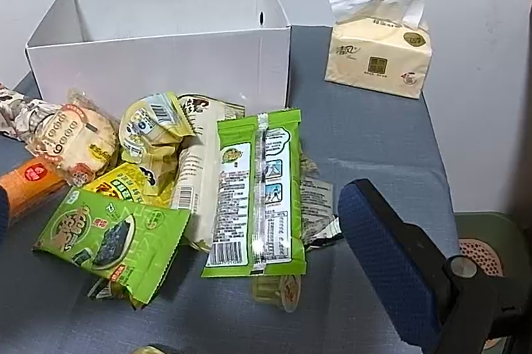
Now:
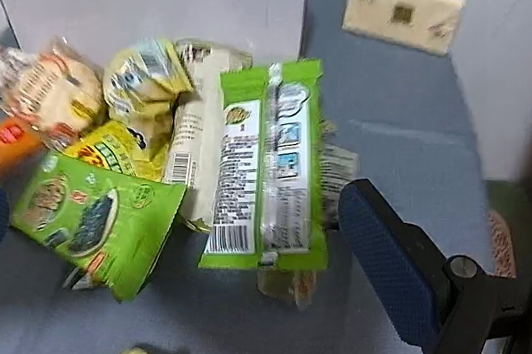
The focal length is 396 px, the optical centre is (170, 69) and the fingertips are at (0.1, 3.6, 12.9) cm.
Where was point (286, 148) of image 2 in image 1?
[271, 180]
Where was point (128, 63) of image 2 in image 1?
[140, 113]
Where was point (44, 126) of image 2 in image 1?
[66, 166]
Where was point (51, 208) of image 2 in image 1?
[76, 233]
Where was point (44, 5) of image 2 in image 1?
[64, 62]
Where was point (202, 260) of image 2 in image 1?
[204, 272]
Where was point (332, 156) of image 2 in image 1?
[310, 186]
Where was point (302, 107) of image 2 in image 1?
[284, 147]
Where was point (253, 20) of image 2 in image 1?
[245, 76]
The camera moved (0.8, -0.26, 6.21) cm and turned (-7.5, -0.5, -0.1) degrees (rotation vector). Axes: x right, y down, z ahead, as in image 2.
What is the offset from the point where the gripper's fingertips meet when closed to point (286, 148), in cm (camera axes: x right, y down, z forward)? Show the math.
In image 1: (271, 180)
Lens distortion: too large to triangulate
Estimated depth ≈ 24.5 cm
Right of the camera ≈ 7.5 cm
Down from the camera ≈ 5.1 cm
Offset = (right, down, depth) - fingertips = (7.5, 5.1, 24.5) - (0.1, 3.6, 12.9) = (7.4, 1.5, 11.6) cm
Between the fingers? no
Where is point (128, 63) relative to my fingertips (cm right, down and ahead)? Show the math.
In image 1: (140, 113)
Lens distortion: small
Without the rotation = (140, 113) rotated by (7.5, 0.5, 0.1) degrees = (144, 61)
Parallax in x = 144 - 128 = 16 px
Pixels from centre = 144 - 170 = -26 px
Depth = (focal length × move right - pixels from centre × move ahead) / parallax = (396 × 0.8 - (-26) × 6.21) / 16 = (316.8 - (-161.46)) / 16 = 478.26 / 16 = 29.9 cm
Right of the camera = (x - centre x) × depth / focal length = (128 - 170) × 29.9 / 396 = -3.2 cm
Down from the camera = (y - centre y) × depth / focal length = (63 - 69) × 29.9 / 396 = -0.5 cm
Offset = (right, down, depth) - fingertips = (-3.2, -0.5, 29.9) - (0.1, 3.6, 12.9) = (-3.3, -4.1, 17.0) cm
Between the fingers? no
